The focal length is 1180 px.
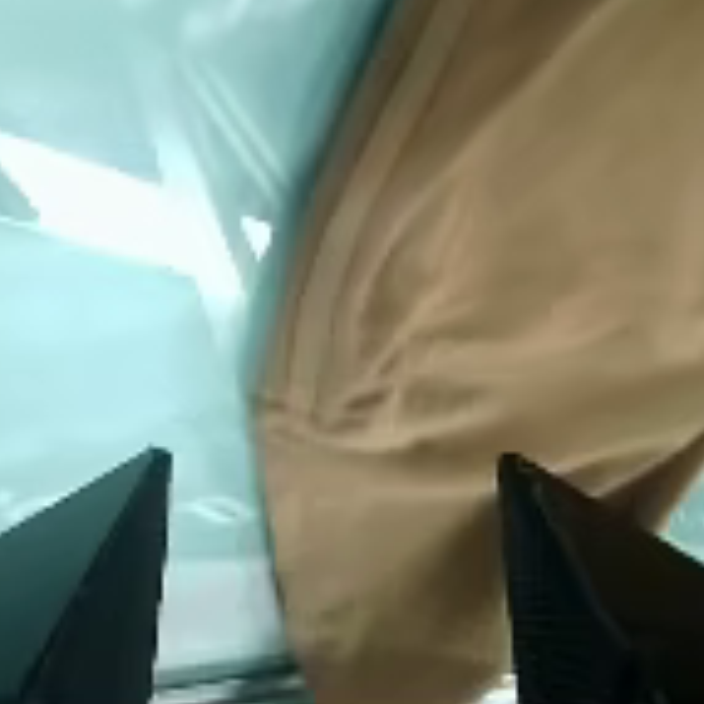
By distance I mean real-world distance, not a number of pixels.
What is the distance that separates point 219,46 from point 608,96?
0.091m

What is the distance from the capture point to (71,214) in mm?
174

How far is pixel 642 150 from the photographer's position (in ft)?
0.794

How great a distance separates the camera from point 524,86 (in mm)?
201

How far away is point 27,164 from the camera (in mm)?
163

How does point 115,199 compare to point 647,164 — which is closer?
point 115,199

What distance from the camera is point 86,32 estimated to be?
150 millimetres

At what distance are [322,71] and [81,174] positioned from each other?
1.54 inches

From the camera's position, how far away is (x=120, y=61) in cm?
15.6

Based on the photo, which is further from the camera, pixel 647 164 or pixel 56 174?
pixel 647 164

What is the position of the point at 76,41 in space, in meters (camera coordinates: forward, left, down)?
(0.150, 0.035, -0.040)

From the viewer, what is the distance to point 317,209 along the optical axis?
20.2cm

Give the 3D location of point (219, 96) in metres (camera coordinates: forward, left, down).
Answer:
(0.170, 0.019, -0.037)

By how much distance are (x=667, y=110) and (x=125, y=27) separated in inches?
4.91

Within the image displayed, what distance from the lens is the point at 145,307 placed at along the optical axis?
20.0cm

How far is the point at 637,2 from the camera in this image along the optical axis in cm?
20.5

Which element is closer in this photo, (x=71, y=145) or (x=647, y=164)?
(x=71, y=145)

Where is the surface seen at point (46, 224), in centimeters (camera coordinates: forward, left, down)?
(17.4, 4.5, -1.9)

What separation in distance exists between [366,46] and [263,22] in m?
0.021
